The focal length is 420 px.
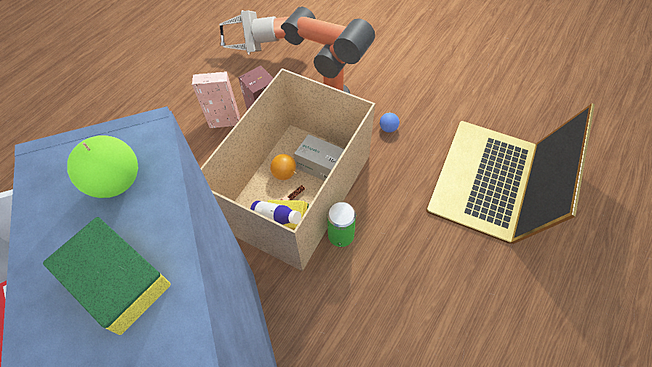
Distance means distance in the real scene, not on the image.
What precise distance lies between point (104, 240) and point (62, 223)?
84mm

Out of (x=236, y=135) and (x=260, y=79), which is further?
(x=260, y=79)

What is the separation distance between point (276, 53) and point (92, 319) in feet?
3.853

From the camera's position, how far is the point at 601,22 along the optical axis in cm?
145.8

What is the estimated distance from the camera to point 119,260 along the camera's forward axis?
1.221 ft

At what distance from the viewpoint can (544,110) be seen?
1.258 metres

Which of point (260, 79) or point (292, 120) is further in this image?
point (292, 120)

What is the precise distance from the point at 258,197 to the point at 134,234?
697 mm

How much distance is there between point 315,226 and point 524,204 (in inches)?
21.21

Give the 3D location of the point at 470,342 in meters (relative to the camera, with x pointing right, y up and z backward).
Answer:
(0.317, -0.349, -0.920)

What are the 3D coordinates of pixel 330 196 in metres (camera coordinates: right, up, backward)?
(0.009, -0.029, -0.960)

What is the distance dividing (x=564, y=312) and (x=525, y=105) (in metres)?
0.621

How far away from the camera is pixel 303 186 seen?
1.111 m

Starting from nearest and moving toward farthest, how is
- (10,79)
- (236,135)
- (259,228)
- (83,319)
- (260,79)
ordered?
1. (83,319)
2. (259,228)
3. (236,135)
4. (260,79)
5. (10,79)

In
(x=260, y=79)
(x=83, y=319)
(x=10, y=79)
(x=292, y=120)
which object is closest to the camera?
(x=83, y=319)

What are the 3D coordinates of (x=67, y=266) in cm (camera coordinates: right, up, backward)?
(-22.9, -7.3, -37.0)

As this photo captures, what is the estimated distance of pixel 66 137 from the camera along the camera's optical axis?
1.598ft

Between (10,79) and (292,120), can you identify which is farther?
(10,79)

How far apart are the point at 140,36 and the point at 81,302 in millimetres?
1352

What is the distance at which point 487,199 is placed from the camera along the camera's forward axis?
1090 mm

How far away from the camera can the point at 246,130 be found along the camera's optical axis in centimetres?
101.7

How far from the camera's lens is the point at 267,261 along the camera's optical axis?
1.028 m

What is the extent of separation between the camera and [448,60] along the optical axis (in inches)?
54.21
